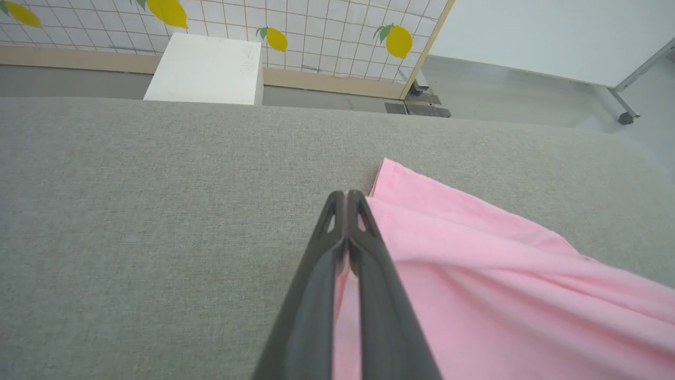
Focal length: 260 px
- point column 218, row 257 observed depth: 0.186 meters
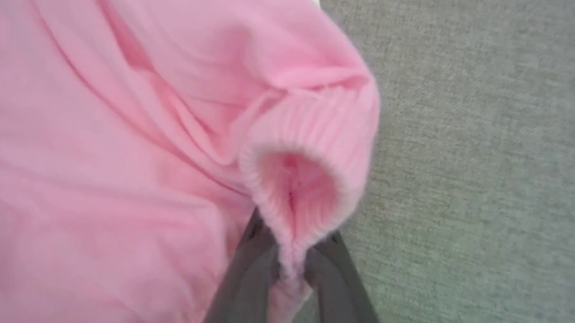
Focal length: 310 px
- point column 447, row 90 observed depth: 0.097 meters
